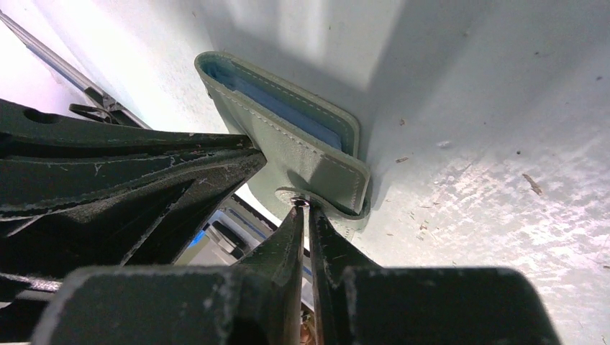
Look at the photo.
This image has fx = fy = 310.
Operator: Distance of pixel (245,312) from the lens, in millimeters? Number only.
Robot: 32
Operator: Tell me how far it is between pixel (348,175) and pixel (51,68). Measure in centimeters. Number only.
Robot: 60.3
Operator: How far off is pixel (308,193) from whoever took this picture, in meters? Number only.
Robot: 0.134
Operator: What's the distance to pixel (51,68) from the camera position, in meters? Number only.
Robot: 0.494
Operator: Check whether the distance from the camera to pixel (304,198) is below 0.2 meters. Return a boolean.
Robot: true
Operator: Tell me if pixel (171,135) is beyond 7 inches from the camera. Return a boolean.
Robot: false
